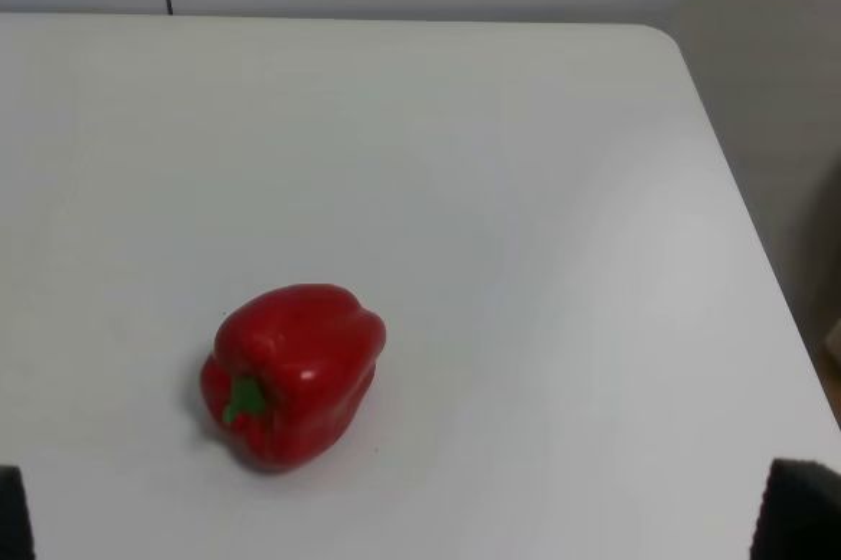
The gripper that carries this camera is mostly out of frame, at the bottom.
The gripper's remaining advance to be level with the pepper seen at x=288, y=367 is 23.7 centimeters.
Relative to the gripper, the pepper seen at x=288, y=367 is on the left.
